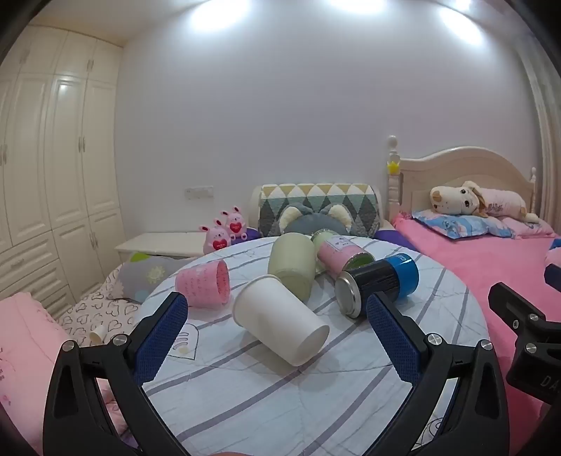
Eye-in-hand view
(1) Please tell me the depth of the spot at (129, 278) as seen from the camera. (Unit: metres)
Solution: 0.997 metres
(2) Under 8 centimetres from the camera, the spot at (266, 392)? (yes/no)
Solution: no
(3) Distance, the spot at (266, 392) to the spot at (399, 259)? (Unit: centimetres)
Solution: 23.4 centimetres
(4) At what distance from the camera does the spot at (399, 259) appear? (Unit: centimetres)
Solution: 26.2 centimetres
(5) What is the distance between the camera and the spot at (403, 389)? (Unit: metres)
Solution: 0.131 metres
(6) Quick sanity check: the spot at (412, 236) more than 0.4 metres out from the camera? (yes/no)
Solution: yes
